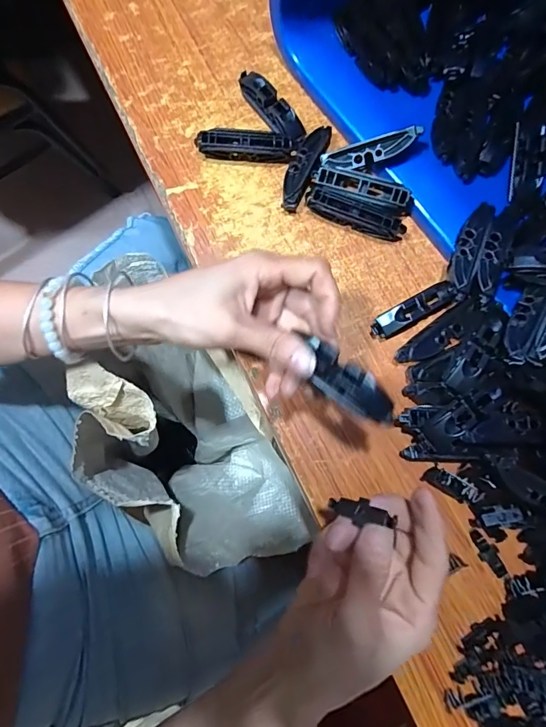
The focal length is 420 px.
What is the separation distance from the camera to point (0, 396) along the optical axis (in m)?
0.413

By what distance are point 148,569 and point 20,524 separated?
13.6 centimetres

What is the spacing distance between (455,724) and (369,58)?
0.503m

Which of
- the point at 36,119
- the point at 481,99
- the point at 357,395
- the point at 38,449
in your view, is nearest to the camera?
the point at 357,395

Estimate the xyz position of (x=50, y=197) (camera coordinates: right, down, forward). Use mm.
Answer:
(-500, -375, 897)

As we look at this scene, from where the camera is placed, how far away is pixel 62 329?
0.264 meters

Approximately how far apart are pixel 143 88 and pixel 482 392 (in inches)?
14.49

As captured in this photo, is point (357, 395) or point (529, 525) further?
point (529, 525)

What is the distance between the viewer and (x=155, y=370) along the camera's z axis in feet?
1.425

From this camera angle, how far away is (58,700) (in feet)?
1.172

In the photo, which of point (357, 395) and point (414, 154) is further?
point (414, 154)

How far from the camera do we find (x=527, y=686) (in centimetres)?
28.5

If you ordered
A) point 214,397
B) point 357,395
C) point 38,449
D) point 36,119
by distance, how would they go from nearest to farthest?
1. point 357,395
2. point 38,449
3. point 214,397
4. point 36,119

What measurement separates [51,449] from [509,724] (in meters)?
0.418

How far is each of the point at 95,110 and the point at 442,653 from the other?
4.142ft

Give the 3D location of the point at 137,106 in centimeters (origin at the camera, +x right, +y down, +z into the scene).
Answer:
(-11.7, -22.3, 34.1)

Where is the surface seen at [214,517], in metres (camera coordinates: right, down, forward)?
(-0.066, 0.169, 0.472)

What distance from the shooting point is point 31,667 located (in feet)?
1.087

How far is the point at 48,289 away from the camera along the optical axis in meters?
0.258

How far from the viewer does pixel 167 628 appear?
41.3 cm

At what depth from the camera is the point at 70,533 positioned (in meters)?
0.376

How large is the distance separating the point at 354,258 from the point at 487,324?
0.364 ft

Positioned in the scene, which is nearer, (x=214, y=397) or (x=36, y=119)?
(x=214, y=397)
